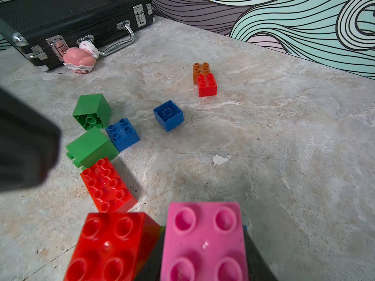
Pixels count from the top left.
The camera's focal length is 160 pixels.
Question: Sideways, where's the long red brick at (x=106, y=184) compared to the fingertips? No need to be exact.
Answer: I need to move sideways to line up with the long red brick at (x=106, y=184), and the move is 0.11 m left.

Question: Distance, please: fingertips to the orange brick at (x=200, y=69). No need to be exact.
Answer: From the end effector fingertips to the orange brick at (x=200, y=69) it is 0.27 m.

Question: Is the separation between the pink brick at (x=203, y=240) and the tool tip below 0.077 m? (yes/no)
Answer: yes

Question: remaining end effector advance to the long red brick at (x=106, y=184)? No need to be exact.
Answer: Counting only the direction the gripper points, the long red brick at (x=106, y=184) is ahead of the jaw tips by 0.07 m.

